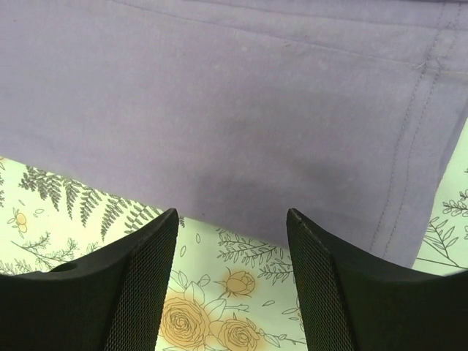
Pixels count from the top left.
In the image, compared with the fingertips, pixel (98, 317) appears lower.
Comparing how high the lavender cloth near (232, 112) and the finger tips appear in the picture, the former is higher.
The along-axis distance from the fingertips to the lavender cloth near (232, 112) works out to 54 mm.
